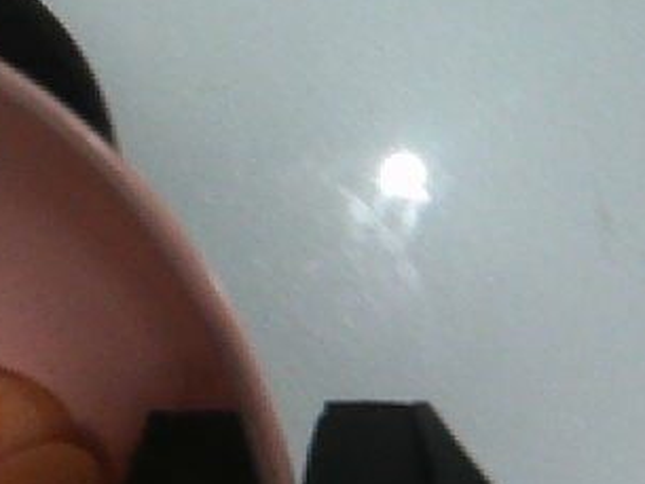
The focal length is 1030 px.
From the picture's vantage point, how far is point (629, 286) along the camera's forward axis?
1.058ft

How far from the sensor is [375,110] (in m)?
0.348

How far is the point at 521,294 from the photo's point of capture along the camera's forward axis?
32.1 cm

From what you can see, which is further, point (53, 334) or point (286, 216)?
point (286, 216)

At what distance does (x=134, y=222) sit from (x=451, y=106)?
23.1cm

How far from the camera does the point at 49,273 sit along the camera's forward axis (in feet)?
0.479

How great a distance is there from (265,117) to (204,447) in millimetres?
245

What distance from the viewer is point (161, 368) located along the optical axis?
14.4 cm

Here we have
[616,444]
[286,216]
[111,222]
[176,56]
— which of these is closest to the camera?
[111,222]

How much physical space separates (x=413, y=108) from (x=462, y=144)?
0.82 inches

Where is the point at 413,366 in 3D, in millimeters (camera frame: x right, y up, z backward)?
(27, -37, -311)

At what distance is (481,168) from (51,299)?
0.214 metres

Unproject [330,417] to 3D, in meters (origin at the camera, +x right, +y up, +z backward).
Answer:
(0.001, -0.020, -0.118)

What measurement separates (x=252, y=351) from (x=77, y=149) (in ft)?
0.558

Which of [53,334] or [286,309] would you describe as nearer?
[53,334]

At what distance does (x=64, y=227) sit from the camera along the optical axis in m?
0.140

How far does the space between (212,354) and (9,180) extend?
0.036 metres

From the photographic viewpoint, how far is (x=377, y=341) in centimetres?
31.5

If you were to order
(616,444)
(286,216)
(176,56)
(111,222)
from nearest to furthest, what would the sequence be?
(111,222), (616,444), (286,216), (176,56)

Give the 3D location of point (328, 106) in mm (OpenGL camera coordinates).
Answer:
(2, 46, -348)

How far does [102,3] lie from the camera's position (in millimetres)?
367

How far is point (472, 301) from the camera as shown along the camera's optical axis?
0.320 meters

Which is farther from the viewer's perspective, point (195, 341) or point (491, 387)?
point (491, 387)
